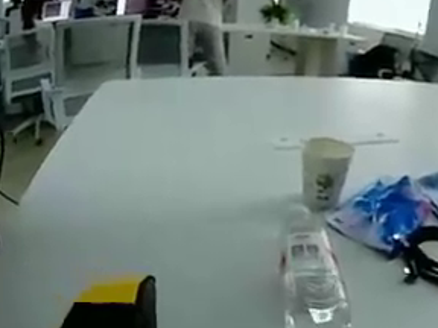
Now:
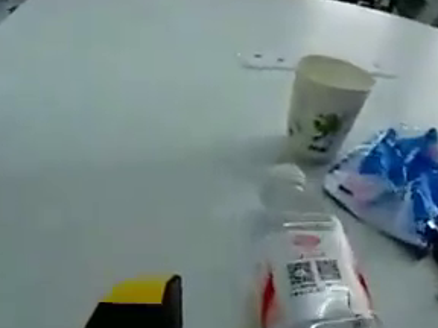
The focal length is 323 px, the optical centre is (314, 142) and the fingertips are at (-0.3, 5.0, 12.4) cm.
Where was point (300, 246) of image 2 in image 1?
[297, 240]
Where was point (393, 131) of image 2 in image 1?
[380, 181]
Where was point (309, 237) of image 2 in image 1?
[304, 236]
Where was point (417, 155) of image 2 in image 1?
[391, 194]
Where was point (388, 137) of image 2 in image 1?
[377, 186]
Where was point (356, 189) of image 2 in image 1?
[345, 219]
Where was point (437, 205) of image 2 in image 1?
[406, 226]
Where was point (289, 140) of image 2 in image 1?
[304, 195]
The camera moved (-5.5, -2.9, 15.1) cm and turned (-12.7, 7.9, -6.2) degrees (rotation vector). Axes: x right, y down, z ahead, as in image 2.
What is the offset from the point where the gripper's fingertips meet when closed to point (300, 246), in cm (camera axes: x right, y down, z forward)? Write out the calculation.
Match in image 1: (297, 240)
Lens distortion: small
Without the rotation = (297, 240) rotated by (12.7, -7.9, 6.2) degrees = (247, 162)
Parallax in y = 162 - 246 = -84 px
Pixels from centre = 162 - 142 = 20 px
Depth = (focal length × move down - pixels from centre × move ahead) / parallax = (323 × (-2.9) - 20 × 15.1) / (-84) = (-936.7 - 302) / (-84) = -1238.7 / (-84) = 14.7 cm
Right of the camera = (x - centre x) × depth / focal length = (300 - 314) × 14.7 / 323 = -0.6 cm
Down from the camera = (y - centre y) × depth / focal length = (246 - 142) × 14.7 / 323 = 4.7 cm
Offset = (right, down, depth) - fingertips = (-0.6, 4.7, 14.7) - (-0.3, 5.0, 12.4) = (-0.3, -0.3, 2.3) cm
Would closing now pinch that exact spot? no
